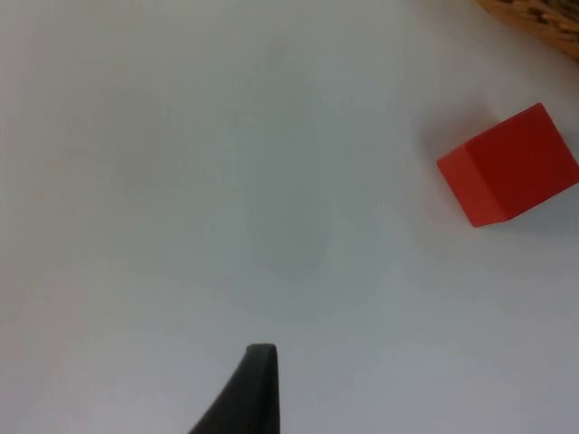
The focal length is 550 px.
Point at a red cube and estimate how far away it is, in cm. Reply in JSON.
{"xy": [519, 163], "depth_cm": 30.1}
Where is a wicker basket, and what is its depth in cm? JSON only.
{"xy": [552, 20], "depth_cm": 29.9}
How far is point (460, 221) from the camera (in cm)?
34.5
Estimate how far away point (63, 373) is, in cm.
32.6
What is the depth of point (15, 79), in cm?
34.3
